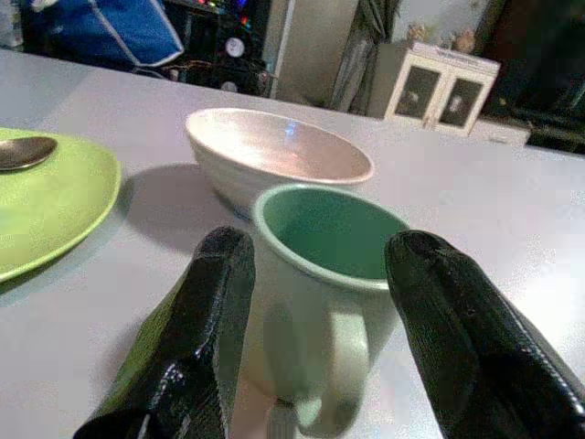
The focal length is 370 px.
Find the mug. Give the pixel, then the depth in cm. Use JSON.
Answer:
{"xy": [320, 275], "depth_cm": 12.9}

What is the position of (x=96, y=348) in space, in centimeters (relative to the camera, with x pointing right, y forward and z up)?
(-8.9, 16.5, -6.0)

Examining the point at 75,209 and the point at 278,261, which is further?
the point at 75,209

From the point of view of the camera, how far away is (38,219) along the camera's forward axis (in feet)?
0.748

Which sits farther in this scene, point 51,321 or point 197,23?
point 197,23

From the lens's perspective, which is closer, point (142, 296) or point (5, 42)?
point (142, 296)

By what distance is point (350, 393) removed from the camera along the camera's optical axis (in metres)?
0.113

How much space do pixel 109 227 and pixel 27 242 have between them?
4.8 cm

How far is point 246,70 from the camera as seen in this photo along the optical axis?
41.34 inches

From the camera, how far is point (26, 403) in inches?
5.45

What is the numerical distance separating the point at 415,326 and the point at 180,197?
0.248 m

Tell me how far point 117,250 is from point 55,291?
45mm

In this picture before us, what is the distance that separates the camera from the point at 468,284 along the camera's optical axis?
0.070 meters

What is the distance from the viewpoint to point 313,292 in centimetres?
13.1

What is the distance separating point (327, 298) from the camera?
130 millimetres

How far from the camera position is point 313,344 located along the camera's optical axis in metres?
0.137

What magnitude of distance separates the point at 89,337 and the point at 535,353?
0.581 feet

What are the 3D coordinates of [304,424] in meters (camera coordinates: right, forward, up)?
(0.005, 0.145, -0.083)
